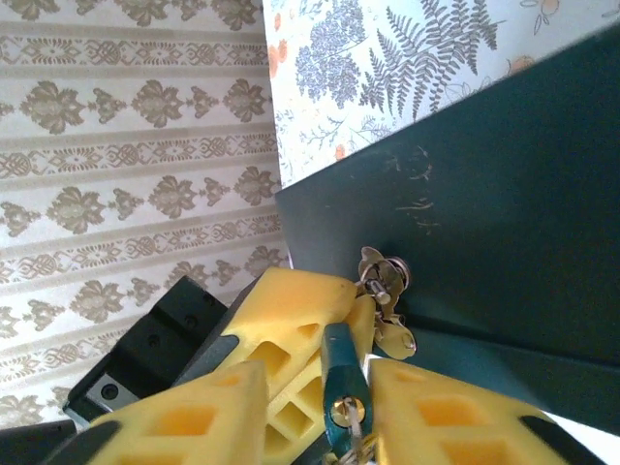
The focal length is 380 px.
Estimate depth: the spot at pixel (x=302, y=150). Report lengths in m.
0.513

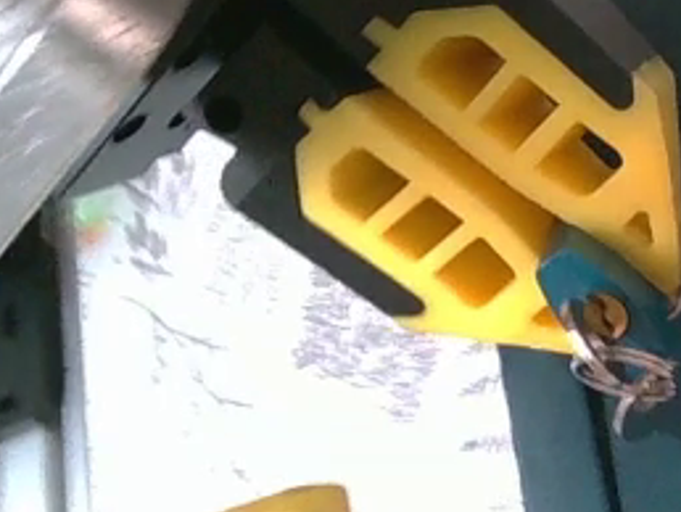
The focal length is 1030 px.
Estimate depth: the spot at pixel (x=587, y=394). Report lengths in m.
0.200

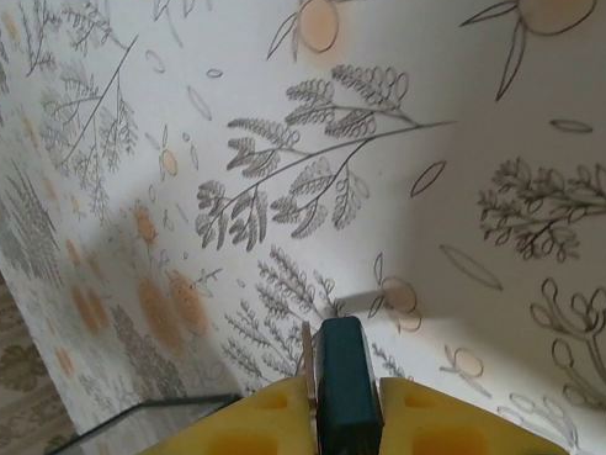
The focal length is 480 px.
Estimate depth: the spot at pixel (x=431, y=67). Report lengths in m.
0.081

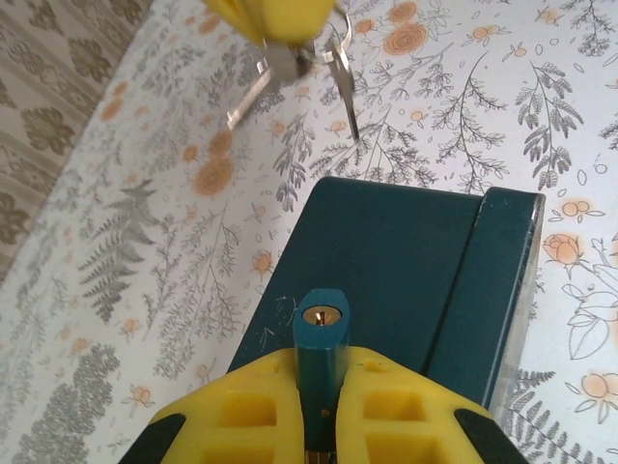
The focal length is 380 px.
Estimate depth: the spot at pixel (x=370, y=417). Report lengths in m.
0.072

